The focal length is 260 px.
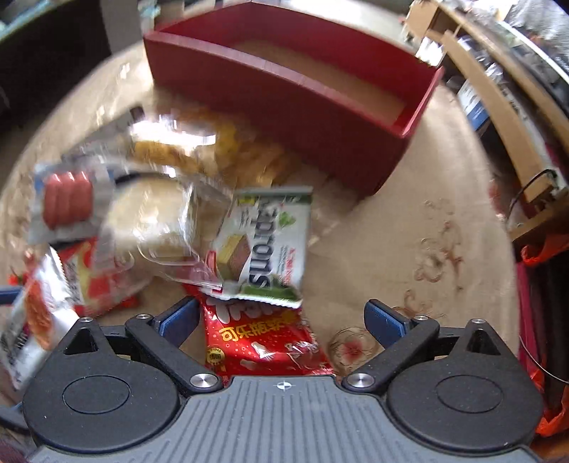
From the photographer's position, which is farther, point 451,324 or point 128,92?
point 128,92

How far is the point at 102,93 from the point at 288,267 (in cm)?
32.4

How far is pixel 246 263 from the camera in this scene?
0.154m

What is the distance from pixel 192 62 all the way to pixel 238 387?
0.250m

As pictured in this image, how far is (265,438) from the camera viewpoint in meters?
0.038

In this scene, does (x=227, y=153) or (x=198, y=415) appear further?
(x=227, y=153)

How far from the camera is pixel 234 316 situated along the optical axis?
14.6 centimetres

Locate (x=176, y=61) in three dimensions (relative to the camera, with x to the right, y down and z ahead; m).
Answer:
(-0.105, -0.174, 0.200)

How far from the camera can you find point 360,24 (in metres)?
1.135

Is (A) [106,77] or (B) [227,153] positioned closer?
(B) [227,153]

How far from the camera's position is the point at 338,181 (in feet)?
0.690

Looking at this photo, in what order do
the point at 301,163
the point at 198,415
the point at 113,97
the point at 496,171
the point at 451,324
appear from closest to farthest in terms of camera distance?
the point at 198,415
the point at 451,324
the point at 301,163
the point at 113,97
the point at 496,171

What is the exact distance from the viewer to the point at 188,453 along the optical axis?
3.3 centimetres

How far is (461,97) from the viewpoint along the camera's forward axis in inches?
23.64

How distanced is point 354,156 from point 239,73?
0.110 m

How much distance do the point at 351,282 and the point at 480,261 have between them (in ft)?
0.438

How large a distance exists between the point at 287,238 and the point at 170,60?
0.716ft

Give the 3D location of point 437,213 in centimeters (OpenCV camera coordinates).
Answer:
(13.7, -2.4, 20.8)

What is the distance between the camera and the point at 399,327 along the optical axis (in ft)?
0.302

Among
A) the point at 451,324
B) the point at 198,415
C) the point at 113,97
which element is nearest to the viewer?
the point at 198,415

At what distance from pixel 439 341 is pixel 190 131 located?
0.200m

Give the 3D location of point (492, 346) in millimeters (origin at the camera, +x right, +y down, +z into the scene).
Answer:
(68, 34, 61)

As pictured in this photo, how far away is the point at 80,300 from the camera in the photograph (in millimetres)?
140
